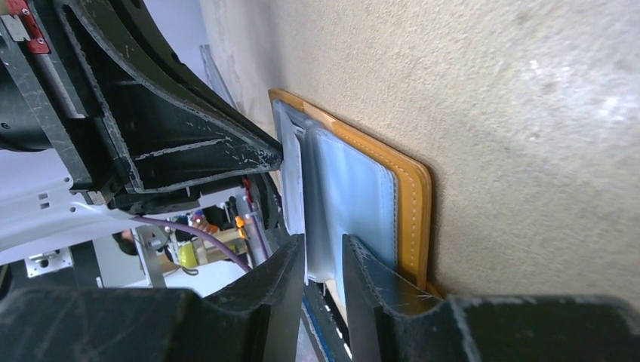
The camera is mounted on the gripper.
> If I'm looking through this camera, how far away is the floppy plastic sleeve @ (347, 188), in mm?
It's roughly 132 millimeters from the lens.
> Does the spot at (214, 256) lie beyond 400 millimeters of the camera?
yes
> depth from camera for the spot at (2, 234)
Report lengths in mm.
Depth: 338 millimeters.
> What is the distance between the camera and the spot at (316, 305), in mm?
Roughly 279 millimeters.
